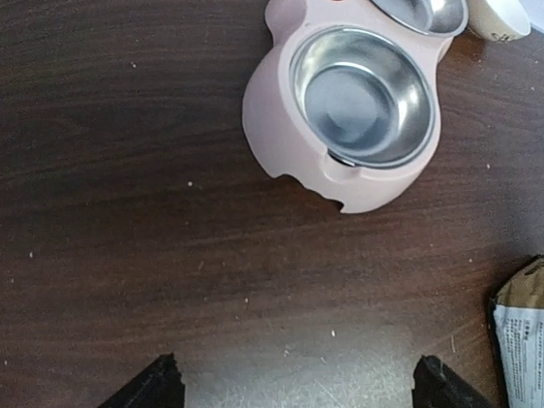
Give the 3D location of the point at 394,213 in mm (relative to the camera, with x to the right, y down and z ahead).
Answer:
(103, 8, 261)

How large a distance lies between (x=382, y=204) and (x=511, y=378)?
0.236 metres

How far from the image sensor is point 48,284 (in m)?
0.187

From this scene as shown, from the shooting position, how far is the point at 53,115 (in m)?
0.207

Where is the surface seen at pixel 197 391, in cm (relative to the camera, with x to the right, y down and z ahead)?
(-5.4, 13.0, 19.9)

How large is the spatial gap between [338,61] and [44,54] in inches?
9.86

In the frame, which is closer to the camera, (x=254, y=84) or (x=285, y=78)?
(x=285, y=78)

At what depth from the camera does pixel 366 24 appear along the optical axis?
230mm

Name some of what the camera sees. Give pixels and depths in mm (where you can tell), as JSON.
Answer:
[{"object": "pink plastic double-bowl feeder", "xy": [272, 131], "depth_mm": 211}, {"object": "small white round cup", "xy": [495, 5]}]

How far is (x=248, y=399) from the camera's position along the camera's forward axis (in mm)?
206

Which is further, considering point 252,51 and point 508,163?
point 508,163

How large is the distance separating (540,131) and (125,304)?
1.791ft

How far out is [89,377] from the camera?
0.182m

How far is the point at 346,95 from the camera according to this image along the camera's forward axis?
25.4cm

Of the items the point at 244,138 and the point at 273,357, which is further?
the point at 244,138

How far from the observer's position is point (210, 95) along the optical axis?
0.241 metres

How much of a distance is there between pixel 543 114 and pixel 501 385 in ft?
1.300

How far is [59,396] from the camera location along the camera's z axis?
0.564ft
